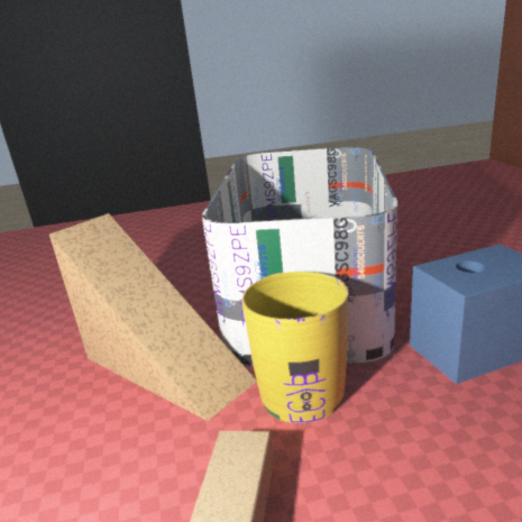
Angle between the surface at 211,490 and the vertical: 90 degrees
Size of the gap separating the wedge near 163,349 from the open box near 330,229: 0.9 centimeters
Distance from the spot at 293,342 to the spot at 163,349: 11.8 centimeters
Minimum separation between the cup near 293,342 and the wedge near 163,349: 1.1 centimeters
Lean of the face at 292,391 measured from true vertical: 4 degrees
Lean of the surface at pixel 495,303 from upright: 0 degrees
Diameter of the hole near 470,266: 2.2 centimeters
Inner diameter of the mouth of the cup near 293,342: 7.0 centimeters
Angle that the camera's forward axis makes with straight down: 67 degrees
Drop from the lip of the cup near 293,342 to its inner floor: 8.4 centimeters
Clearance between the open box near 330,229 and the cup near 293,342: 0.4 centimeters
